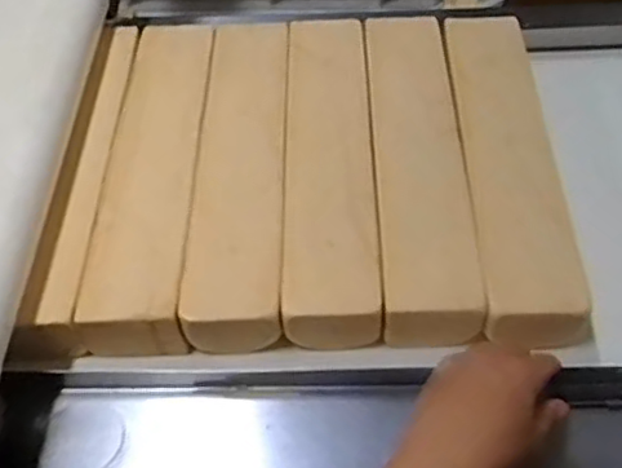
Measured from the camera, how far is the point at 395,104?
26.92 inches

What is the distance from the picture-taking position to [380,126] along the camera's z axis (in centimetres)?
66.9

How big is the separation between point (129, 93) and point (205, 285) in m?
0.258

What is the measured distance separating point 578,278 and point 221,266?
0.278m

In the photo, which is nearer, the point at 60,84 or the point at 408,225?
the point at 408,225

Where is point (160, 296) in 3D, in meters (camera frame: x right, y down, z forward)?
(-0.113, 0.047, 0.558)

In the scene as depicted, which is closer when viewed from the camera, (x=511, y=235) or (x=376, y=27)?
(x=511, y=235)

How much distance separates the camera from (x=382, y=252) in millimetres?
586

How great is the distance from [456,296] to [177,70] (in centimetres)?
37.4

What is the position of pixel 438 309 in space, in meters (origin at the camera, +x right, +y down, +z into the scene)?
(0.095, 0.056, 0.548)

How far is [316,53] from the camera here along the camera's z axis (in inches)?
28.67

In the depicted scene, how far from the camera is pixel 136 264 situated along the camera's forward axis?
22.76 inches

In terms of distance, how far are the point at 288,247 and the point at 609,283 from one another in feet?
2.014

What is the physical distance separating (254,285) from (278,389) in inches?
3.18

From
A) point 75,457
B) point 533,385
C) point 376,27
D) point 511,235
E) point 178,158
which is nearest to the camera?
point 533,385

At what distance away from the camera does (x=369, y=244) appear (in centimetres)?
59.1

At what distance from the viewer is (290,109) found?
0.691 metres

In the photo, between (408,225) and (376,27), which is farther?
(376,27)

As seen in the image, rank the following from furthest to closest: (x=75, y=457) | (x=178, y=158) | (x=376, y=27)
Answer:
(x=376, y=27)
(x=178, y=158)
(x=75, y=457)

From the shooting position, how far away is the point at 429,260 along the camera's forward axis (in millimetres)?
575

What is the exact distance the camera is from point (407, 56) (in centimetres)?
71.5

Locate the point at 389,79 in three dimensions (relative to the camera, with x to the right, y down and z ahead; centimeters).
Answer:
(7.4, -14.7, 69.9)

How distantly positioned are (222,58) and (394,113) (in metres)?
0.197
